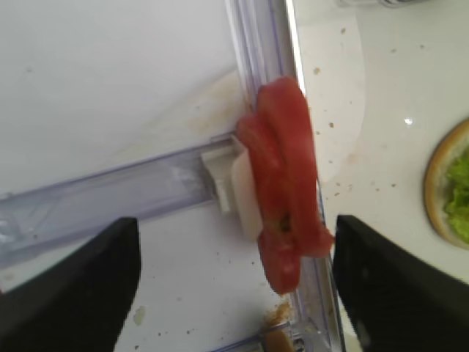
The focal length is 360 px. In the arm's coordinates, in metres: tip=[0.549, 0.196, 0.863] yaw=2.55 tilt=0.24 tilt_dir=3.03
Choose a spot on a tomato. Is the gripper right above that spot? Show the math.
Tomato: at (275, 133)
Going straight down, the gripper lands at: (216, 196)
Error right in the picture ≈ 0.022 m
Error up in the picture ≈ 0.030 m
Picture right, in the arm's axes = (cos(yaw), sin(yaw)) = (cos(2.55), sin(2.55)) = (-0.830, 0.558)
Picture up, in the arm's axes = (-sin(yaw), cos(yaw)) = (-0.558, -0.830)
Move = error right · picture right + error up · picture up = 0.022 · (-0.830, 0.558) + 0.030 · (-0.558, -0.830) = (-0.035, -0.013) m
Target = tip + move = (0.549, 0.196) + (-0.035, -0.013) = (0.514, 0.183) m
Distance to move = √((-0.035)² + (-0.013)²) = 0.037 m
Lined up (within 0.02 m)? 0.037 ≥ 0.02, so no
